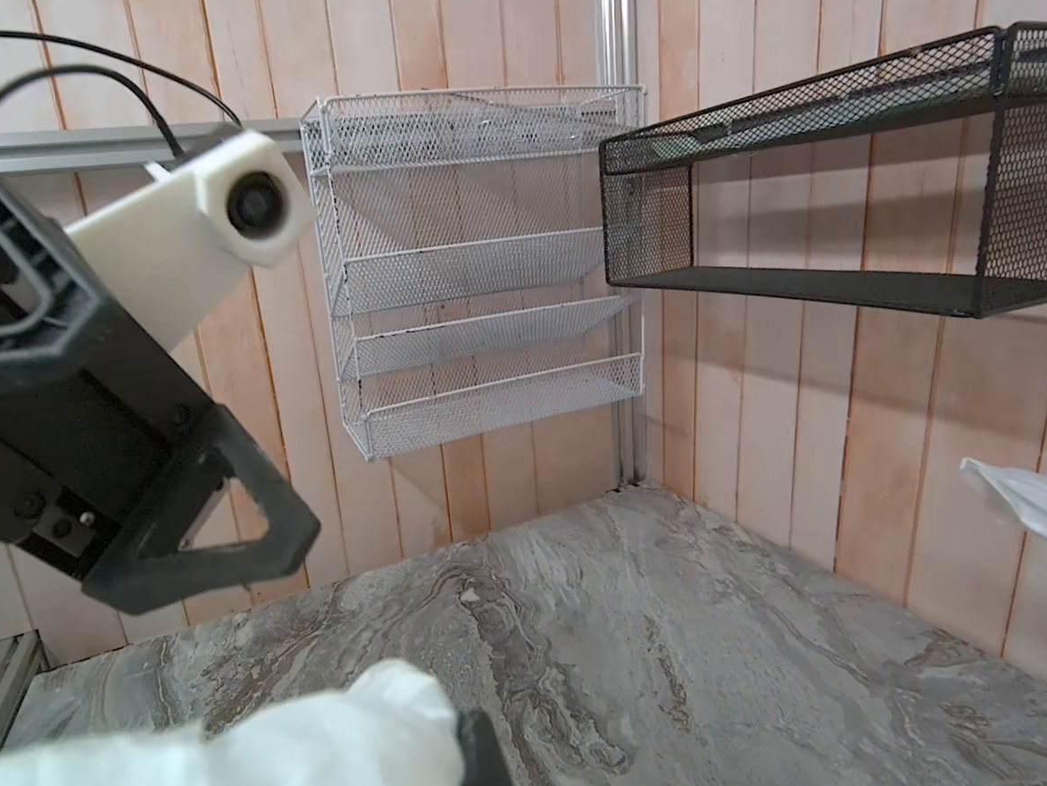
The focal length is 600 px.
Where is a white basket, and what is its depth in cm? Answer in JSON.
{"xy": [456, 203], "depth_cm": 62.6}
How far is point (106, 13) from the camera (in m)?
0.55
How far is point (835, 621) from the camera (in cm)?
49.3
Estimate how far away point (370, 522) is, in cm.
72.8
